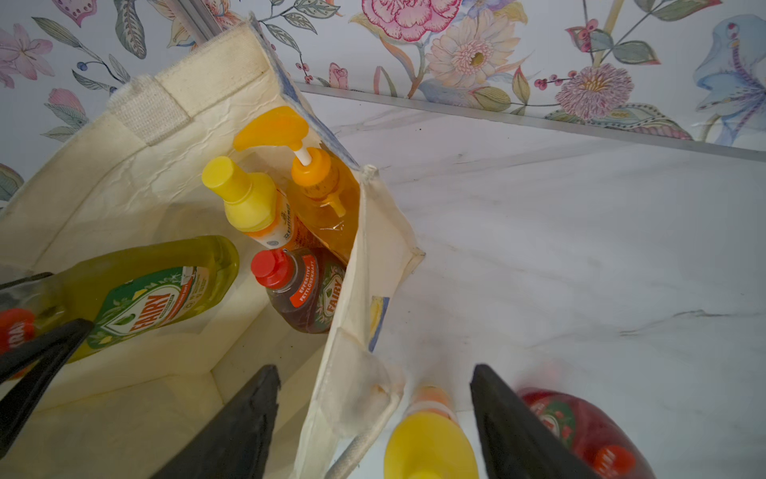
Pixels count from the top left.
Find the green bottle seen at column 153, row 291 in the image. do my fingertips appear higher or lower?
lower
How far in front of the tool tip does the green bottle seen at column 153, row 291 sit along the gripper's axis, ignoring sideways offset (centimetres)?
~9.3 cm
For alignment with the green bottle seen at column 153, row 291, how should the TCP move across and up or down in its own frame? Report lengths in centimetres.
16.3 cm to the left, 3.8 cm down
